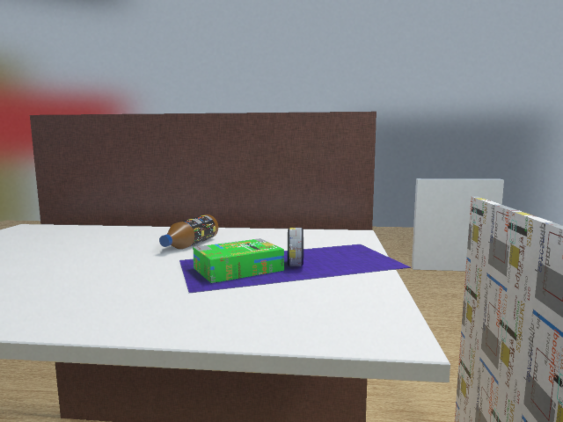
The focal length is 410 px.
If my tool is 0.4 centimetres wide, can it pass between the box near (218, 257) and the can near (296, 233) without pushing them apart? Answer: yep
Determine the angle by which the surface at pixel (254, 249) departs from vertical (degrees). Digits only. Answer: 88
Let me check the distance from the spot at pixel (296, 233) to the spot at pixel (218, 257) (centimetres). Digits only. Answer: 17.8
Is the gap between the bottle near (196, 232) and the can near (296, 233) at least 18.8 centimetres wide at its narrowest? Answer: yep
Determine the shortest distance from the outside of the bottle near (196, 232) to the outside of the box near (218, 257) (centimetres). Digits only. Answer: 13.7
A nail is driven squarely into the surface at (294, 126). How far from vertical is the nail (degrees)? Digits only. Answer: 90
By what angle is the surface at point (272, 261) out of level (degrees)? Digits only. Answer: 90
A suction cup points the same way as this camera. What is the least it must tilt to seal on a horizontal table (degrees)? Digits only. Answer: 81
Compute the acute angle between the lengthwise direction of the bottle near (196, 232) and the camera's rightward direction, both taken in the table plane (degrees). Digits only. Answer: 67
